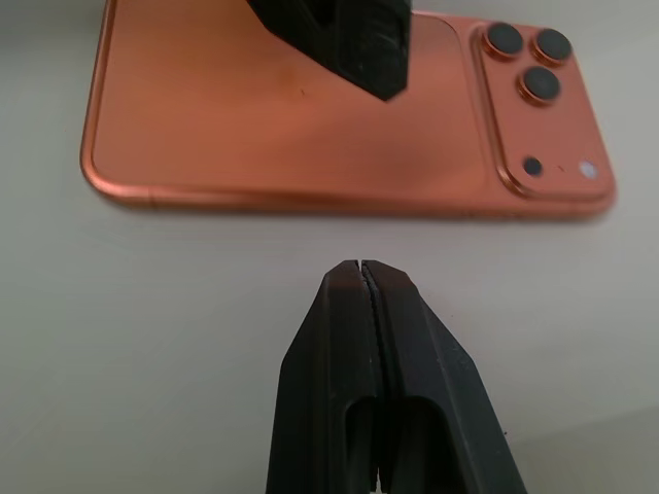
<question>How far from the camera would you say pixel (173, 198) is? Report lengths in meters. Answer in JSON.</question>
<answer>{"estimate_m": 0.110}</answer>
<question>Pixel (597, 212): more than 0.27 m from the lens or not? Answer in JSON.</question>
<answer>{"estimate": false}</answer>
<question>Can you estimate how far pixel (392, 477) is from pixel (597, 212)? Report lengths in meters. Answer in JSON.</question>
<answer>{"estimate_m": 0.121}</answer>
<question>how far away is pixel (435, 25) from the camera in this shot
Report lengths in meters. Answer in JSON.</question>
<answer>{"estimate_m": 0.149}</answer>
